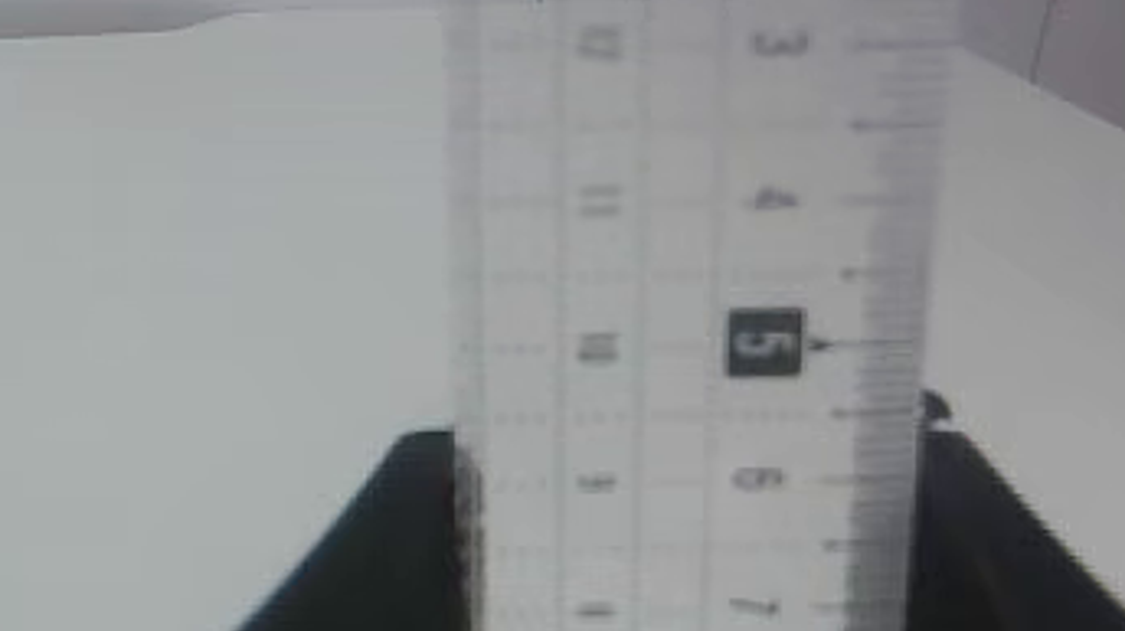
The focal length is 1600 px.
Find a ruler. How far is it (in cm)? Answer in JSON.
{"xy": [701, 184], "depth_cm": 10.3}
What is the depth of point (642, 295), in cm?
10.6
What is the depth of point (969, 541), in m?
0.099
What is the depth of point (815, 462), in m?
0.110
